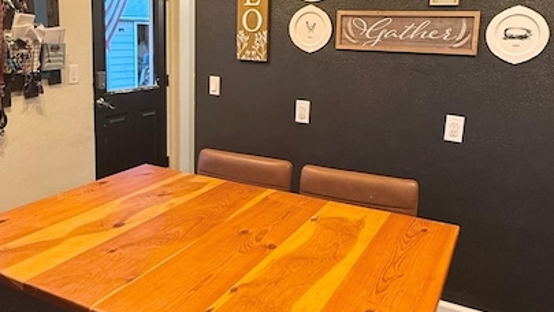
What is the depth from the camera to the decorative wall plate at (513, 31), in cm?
213.7
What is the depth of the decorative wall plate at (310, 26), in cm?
260.7
